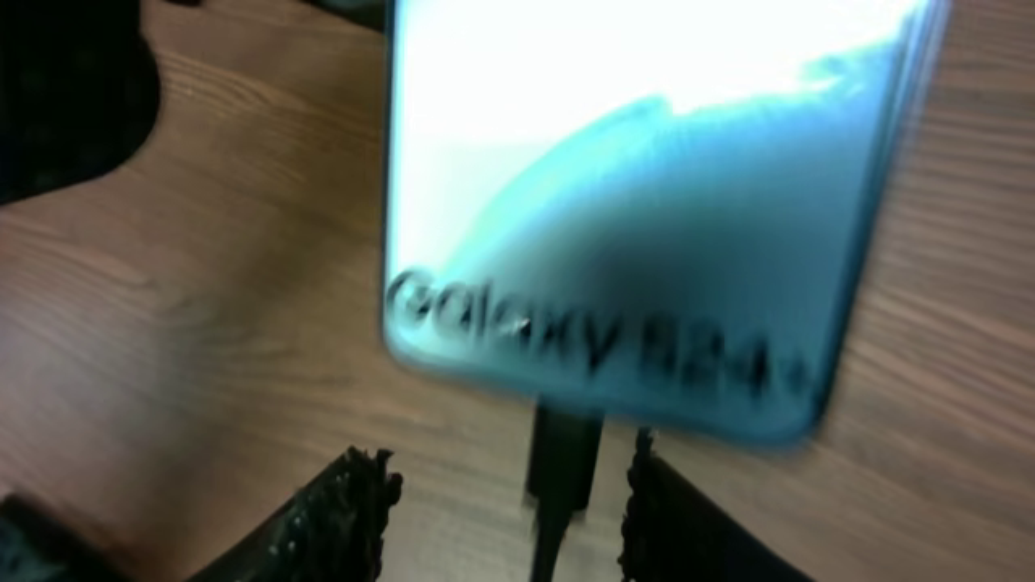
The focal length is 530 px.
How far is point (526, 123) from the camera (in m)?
0.080
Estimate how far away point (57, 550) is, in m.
0.379
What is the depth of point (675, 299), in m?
0.078
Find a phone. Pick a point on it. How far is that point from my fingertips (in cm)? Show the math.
Where the fingertips would meet: at (511, 481), depth: about 9.5 cm
Phone: at (641, 144), depth: about 7.5 cm
Ahead = object depth - fingertip depth = 7.5 - 9.5 = -2.0 cm
Right of the fingertips: about 1.8 cm
Down from the fingertips: about -5.5 cm
Distance = sqrt(ahead^2 + right^2 + down^2) = sqrt((-2.0)^2 + 1.8^2 + (-5.5)^2) = 6.1 cm
